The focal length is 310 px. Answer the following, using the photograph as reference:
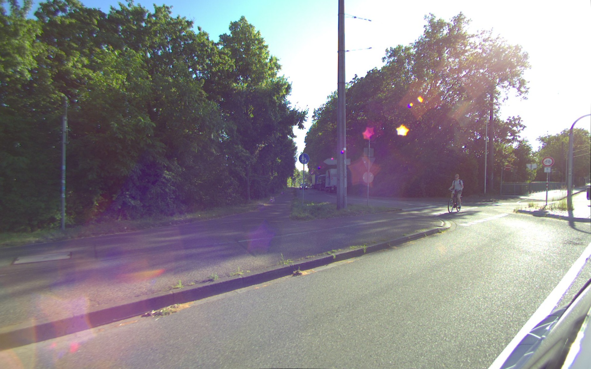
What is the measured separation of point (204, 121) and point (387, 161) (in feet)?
88.9

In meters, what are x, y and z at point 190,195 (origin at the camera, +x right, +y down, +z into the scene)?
(-5.31, 0.71, 16.09)

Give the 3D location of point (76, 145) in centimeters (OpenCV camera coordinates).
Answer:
(-597, -94, 848)

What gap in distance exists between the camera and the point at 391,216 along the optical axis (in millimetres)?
11886

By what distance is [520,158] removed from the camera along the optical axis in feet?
113

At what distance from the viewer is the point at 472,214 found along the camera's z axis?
1372 cm

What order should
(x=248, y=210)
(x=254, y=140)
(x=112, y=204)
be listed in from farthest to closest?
(x=254, y=140) → (x=248, y=210) → (x=112, y=204)

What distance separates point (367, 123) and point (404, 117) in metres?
9.29

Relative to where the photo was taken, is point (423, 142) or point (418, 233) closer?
point (418, 233)

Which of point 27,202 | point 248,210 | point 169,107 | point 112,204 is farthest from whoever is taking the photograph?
point 248,210

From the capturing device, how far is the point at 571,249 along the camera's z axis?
6757mm

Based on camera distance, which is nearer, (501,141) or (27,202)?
(27,202)

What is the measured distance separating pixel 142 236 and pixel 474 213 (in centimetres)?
1374

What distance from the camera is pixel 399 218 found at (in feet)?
37.8

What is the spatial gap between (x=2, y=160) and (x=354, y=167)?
37532mm

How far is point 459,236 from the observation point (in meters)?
8.18

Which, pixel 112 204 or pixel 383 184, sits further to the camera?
pixel 383 184

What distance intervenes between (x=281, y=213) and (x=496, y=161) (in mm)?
29795

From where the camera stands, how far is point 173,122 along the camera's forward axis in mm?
10161

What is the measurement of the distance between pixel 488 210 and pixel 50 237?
1738cm

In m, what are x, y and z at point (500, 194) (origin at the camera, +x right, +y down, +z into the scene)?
(20.36, 1.30, 29.76)

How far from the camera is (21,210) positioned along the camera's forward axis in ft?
25.2

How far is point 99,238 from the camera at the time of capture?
22.9ft
